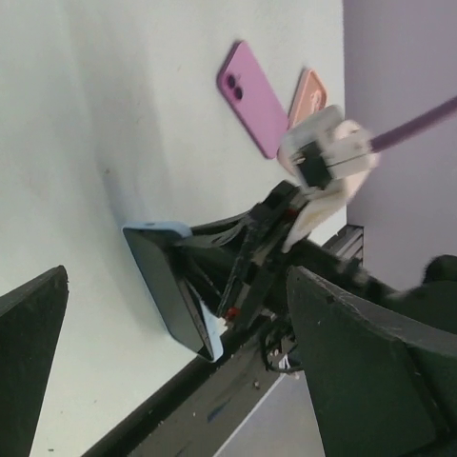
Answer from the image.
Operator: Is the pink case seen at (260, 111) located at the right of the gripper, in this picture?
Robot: yes
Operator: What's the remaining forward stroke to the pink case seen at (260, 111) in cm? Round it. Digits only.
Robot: 33
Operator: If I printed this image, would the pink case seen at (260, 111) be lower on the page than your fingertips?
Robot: no
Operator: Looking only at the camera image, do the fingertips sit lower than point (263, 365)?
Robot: no
